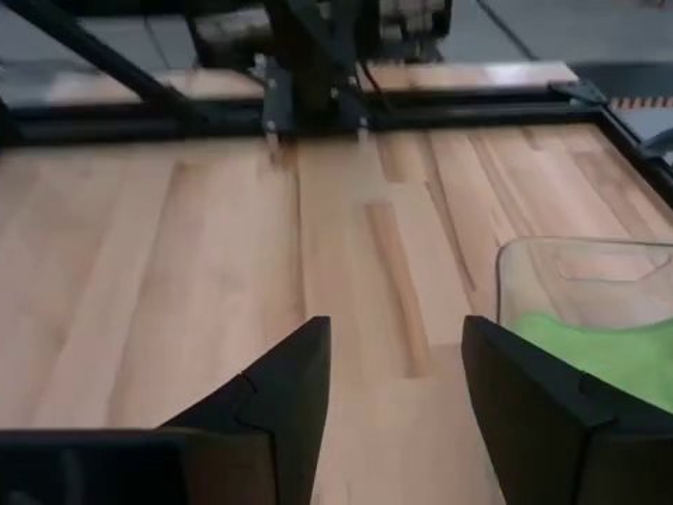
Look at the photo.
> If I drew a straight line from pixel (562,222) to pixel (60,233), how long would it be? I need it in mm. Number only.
483
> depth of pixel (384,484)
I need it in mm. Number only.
278
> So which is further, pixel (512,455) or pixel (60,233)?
pixel (60,233)
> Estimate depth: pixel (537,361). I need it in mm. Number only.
78
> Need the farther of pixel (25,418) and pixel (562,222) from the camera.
pixel (562,222)
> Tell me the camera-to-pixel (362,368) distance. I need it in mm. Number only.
334
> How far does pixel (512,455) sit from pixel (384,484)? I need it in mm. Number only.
225
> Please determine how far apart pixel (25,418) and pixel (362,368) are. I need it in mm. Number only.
229
